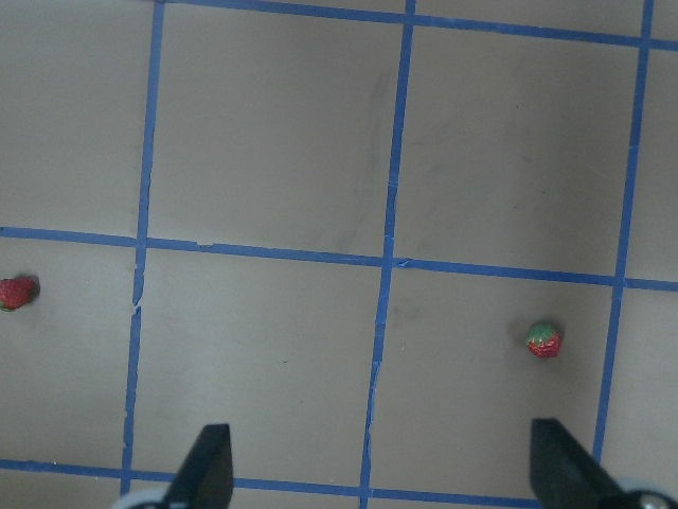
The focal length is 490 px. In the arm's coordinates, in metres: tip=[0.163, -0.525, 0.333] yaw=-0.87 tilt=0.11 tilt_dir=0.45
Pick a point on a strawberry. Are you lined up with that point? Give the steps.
Strawberry: at (19, 291)
Spot straight below the gripper: (347, 315)
Offset right in the picture: about -0.310 m
Offset up in the picture: about 0.033 m
Picture right, in the arm's axes = (cos(yaw), sin(yaw)) = (cos(-0.87), sin(-0.87)) = (0.645, -0.764)
Picture up, in the arm's axes = (-sin(yaw), cos(yaw)) = (0.764, 0.645)
Move = offset right * picture right + offset up * picture up = -0.310 * (0.645, -0.764) + 0.033 * (0.764, 0.645) = (-0.175, 0.258) m
Goal = tip + move = (0.163, -0.525) + (-0.175, 0.258) = (-0.012, -0.267) m
Length of the move = sqrt((-0.175)^2 + 0.258^2) = 0.312 m
Lined up (within 0.02 m)? 0.312 >= 0.02, so no
